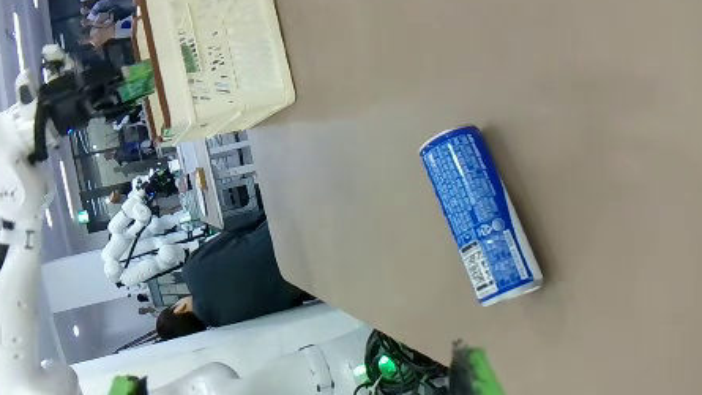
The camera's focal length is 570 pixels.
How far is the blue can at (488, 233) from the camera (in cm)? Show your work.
Actual size ~ 13.1 cm
Edges: (448, 131), (513, 296)
Apparent size = sqrt((513 - 448)**2 + (296 - 131)**2) = 177 px
Distance from the camera = focal length * actual size / apparent size = 570 * 13.1 / 177 = 42.2 cm
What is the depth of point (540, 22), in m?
0.348
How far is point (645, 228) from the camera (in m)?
0.303
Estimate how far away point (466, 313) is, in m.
0.536
